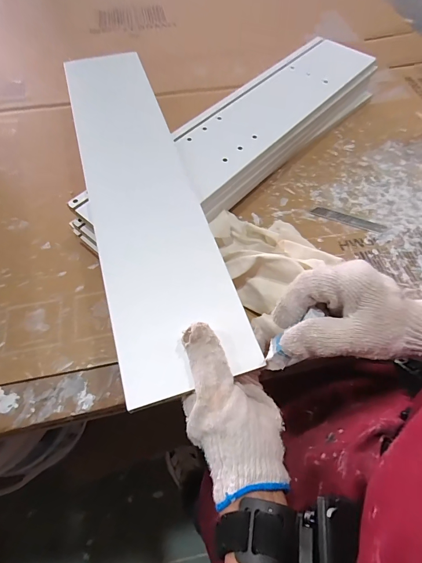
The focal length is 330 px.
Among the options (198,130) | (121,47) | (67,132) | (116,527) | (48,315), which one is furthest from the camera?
(116,527)

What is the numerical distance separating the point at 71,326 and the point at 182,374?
0.17 metres

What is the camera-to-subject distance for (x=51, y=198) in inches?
18.94

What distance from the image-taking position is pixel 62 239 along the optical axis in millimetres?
442

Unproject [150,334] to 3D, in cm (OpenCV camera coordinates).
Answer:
(-5.5, 4.8, 30.2)

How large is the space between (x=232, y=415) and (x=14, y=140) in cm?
54.7

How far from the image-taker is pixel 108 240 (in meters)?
0.35

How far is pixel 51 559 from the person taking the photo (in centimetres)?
88.4

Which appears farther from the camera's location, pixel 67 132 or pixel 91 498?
pixel 91 498

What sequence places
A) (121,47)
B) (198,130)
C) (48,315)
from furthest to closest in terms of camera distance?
(121,47) → (198,130) → (48,315)

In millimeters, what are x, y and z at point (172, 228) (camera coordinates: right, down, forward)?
(-43, -58, 368)

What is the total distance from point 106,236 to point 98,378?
0.495 feet

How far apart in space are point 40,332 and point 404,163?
570 millimetres

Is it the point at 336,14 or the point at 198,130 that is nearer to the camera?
the point at 198,130

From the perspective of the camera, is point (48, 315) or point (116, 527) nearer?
point (48, 315)

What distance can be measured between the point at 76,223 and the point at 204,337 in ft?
0.80

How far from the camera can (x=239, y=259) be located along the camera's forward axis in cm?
37.9

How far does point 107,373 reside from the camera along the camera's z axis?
0.36 metres

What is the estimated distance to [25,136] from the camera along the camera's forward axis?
54.1 centimetres

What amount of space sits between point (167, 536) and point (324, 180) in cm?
98.9

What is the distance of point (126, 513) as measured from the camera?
0.94 meters

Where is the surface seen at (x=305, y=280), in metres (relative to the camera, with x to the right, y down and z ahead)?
(0.071, -0.001, 0.251)

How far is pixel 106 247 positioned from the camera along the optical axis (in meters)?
0.35
